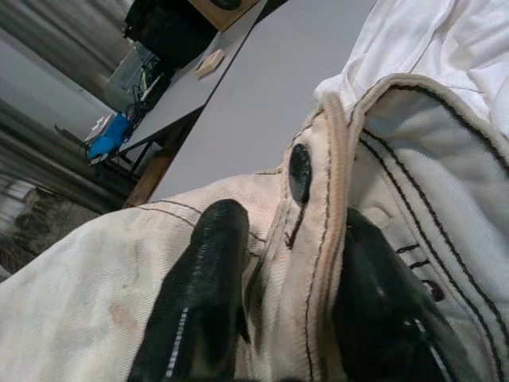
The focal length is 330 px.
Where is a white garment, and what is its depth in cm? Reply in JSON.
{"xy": [453, 41], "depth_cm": 18.9}
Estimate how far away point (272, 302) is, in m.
0.075
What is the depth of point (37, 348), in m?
0.102
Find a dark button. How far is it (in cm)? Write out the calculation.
Position in the image: (299, 161)
Edge pixels: (300, 144), (300, 204)
Apparent size = 204 - 144 = 60 px
Physical size: about 1.4 cm
Distance from the camera = focal length * physical size / apparent size = 330 * 1.4 / 60 = 7.7 cm
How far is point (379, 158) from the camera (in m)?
0.090
